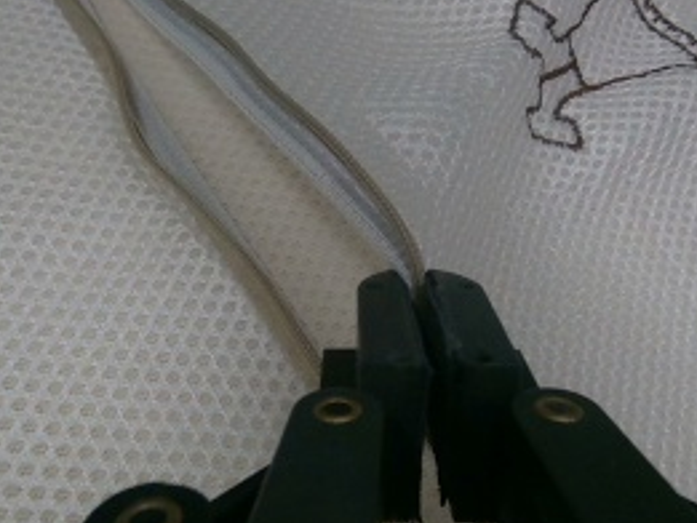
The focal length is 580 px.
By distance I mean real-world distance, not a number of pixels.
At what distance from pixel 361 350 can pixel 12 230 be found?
0.310 feet

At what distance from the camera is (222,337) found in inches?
5.09

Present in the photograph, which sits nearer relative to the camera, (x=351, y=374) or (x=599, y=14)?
(x=351, y=374)

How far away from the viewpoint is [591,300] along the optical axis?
14.6 centimetres

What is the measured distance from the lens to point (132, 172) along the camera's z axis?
0.142m

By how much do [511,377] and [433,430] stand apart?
0.052ft

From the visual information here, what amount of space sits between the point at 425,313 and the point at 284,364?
0.045 m

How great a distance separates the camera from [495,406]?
0.077m

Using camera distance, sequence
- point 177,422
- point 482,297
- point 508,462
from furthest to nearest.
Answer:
point 177,422, point 482,297, point 508,462

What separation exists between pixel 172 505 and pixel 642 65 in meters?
0.179

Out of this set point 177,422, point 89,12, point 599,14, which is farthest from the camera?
point 599,14

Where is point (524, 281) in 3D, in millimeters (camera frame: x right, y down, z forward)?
(45, 5, 145)

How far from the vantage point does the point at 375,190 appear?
132mm

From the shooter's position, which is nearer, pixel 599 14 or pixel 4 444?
pixel 4 444

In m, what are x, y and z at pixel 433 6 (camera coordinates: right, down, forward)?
(0.025, -0.073, 0.169)

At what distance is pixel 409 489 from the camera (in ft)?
0.260

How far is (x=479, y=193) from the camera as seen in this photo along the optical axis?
0.151 metres

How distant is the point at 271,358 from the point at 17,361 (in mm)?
53

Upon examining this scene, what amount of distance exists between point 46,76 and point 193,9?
0.137 ft

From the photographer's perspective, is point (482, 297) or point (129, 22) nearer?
point (482, 297)

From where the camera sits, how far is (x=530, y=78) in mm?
167

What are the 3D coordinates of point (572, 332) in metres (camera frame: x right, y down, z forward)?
(0.056, 0.018, 0.142)

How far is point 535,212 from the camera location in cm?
15.3
